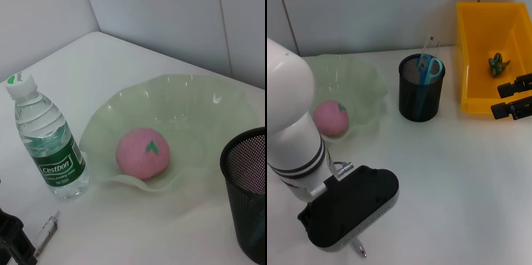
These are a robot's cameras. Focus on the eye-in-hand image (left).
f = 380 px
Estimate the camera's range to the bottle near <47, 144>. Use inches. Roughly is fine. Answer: 18
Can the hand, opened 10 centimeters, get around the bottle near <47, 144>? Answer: Yes.
